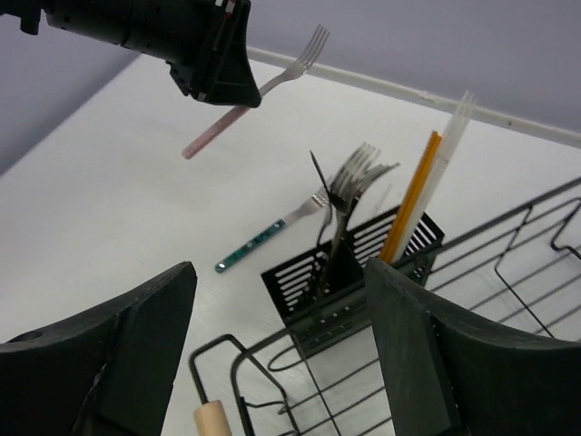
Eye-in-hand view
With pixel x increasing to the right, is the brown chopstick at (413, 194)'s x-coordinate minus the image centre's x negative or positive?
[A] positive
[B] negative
A
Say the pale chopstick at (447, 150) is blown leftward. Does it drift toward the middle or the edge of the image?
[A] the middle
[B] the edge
A
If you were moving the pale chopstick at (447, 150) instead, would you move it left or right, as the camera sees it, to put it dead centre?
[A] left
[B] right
A
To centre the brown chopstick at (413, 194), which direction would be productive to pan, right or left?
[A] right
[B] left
A
